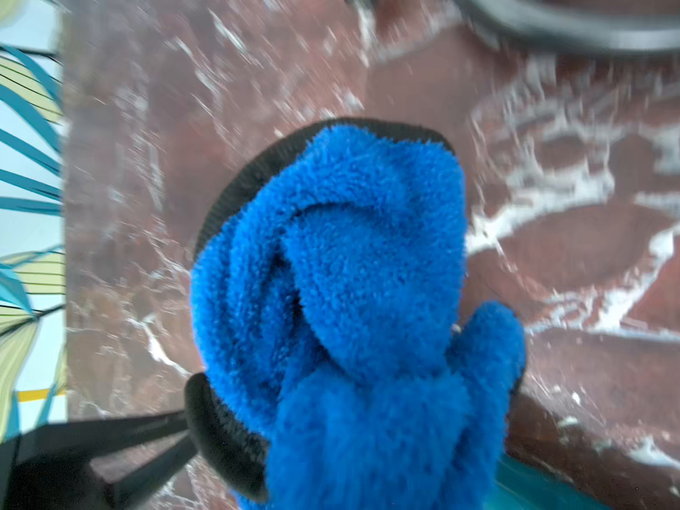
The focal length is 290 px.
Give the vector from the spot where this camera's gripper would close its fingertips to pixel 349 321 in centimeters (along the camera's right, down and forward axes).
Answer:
(-0.5, -3.6, -3.3)

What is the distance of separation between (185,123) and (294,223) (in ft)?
0.968

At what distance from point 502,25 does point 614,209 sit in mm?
108

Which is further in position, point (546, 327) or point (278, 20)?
point (278, 20)

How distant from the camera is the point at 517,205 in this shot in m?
0.163

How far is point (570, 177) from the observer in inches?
5.90

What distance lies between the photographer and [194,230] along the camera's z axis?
11.94 inches

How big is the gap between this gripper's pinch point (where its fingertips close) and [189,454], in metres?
0.049

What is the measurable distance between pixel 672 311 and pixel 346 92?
22.8 centimetres

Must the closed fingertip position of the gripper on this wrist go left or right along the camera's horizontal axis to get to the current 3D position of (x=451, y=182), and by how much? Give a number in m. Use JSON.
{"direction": "right", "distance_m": 0.022}

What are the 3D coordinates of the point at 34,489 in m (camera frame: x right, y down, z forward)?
(-0.128, 0.092, 0.131)

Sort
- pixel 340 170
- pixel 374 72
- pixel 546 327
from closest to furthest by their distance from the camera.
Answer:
1. pixel 340 170
2. pixel 546 327
3. pixel 374 72

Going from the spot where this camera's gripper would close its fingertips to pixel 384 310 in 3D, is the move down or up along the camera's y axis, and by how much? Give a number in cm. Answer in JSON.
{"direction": "up", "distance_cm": 3.8}

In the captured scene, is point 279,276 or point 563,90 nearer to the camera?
point 279,276

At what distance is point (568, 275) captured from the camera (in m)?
0.154

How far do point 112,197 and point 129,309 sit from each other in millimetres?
131

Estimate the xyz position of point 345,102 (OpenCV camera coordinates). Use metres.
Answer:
(0.005, -0.106, 0.213)

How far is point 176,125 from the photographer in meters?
0.307

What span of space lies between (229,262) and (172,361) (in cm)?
32.5

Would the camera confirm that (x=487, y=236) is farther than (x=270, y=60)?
No

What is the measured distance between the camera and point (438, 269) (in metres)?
0.065

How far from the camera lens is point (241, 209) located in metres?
0.075

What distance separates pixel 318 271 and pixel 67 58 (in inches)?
21.85

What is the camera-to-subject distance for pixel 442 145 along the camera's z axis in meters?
0.077

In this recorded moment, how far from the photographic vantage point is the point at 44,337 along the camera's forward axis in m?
0.494

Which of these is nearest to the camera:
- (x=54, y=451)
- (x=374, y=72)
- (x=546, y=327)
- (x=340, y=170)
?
(x=340, y=170)

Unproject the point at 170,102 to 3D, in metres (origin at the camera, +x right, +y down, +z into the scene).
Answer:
(-0.176, -0.149, 0.310)
